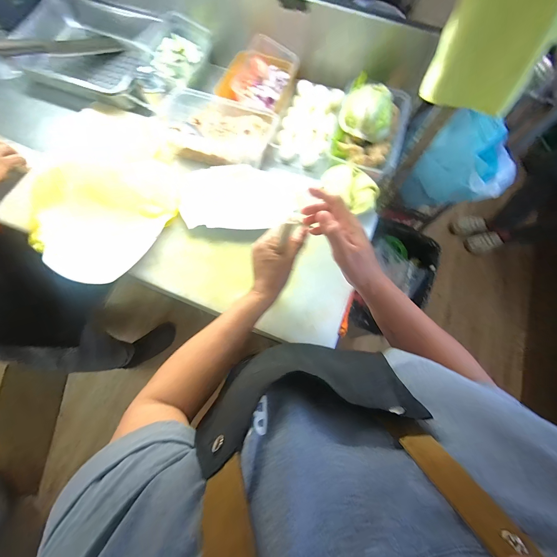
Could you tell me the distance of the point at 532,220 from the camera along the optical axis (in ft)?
6.299

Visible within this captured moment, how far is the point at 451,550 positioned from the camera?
0.424 feet

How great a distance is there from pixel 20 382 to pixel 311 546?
1.633 metres

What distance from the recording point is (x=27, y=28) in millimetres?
737

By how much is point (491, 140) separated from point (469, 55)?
0.515 meters

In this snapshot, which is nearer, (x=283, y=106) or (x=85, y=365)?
(x=283, y=106)

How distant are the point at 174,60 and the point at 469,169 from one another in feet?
2.757

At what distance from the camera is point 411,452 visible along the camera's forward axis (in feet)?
0.599

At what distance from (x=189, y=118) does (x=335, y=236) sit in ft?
1.735

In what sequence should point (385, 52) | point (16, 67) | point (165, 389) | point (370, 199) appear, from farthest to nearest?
1. point (16, 67)
2. point (385, 52)
3. point (370, 199)
4. point (165, 389)

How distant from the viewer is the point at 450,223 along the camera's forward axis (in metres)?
1.554

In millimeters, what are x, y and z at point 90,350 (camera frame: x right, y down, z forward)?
(-695, 267, 924)

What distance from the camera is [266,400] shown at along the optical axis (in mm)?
206

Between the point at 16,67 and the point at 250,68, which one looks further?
the point at 16,67

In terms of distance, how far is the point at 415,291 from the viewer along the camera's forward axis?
3.125 feet

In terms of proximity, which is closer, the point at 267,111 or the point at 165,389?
the point at 165,389

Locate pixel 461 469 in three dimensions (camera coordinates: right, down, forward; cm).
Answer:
(12.1, 12.7, 16.5)

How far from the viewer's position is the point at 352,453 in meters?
0.185

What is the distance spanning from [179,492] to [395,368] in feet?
0.686

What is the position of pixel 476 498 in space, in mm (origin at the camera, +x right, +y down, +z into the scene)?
(118, 132, 149)

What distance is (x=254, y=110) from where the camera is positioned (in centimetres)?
59.9

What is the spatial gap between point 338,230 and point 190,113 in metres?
0.535

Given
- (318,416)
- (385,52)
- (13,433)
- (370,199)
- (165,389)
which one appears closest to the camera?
(318,416)
